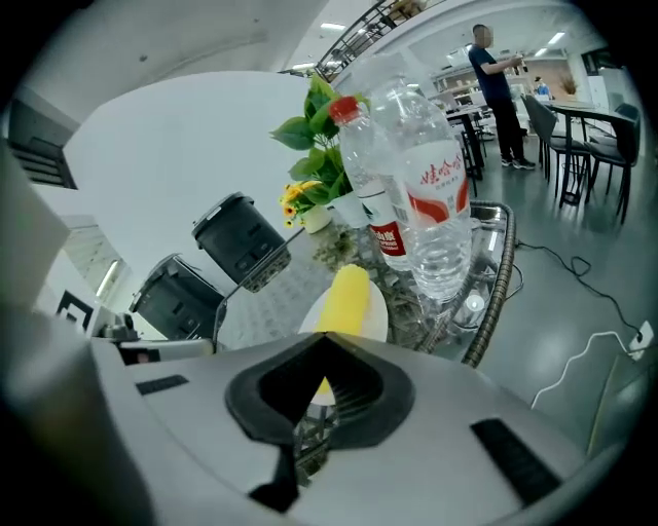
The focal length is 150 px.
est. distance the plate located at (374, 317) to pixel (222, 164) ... 208.5cm
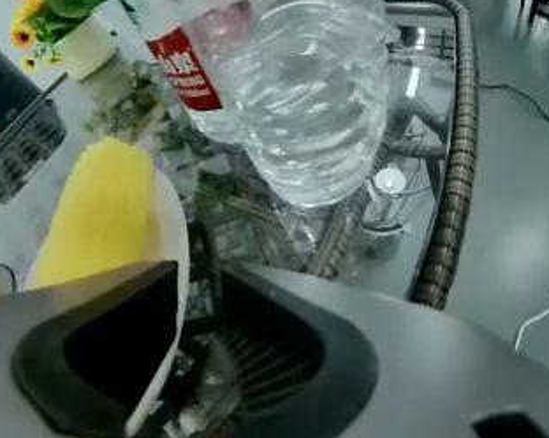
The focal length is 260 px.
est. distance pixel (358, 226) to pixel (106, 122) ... 27.4cm
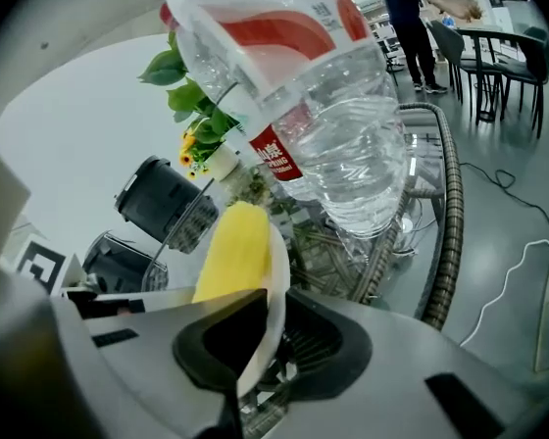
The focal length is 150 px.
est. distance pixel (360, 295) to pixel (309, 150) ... 9.9cm
